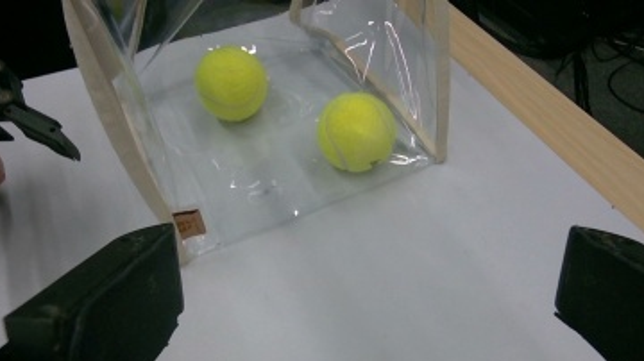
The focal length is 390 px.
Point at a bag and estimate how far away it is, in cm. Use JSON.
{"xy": [231, 176], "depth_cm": 34.8}
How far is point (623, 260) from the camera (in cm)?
7.2
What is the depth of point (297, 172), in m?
0.352
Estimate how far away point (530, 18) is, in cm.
145.2
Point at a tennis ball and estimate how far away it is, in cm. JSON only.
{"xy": [229, 74], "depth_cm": 34.6}
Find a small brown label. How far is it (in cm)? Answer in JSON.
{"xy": [190, 224], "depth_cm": 27.2}
